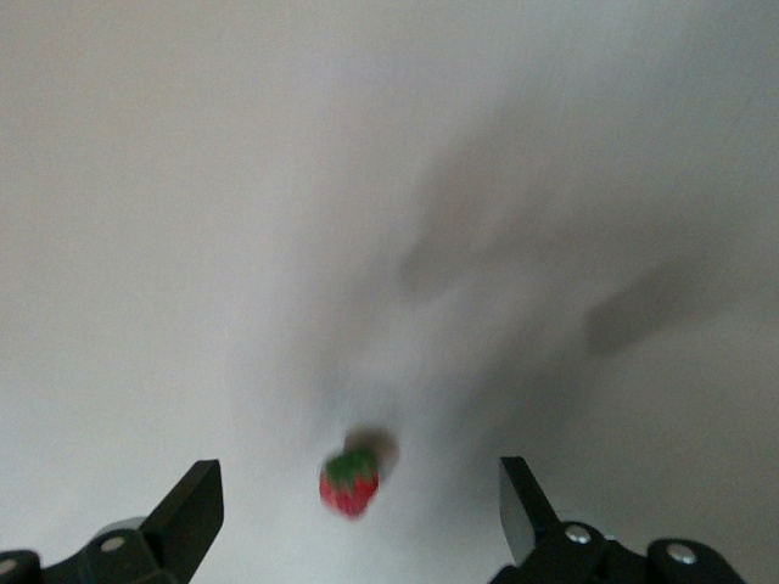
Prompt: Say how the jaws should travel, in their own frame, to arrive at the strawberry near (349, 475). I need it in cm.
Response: Left 1.0 cm / down 4.2 cm / forward 7.3 cm

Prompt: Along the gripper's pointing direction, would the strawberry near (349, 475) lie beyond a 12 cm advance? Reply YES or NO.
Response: NO

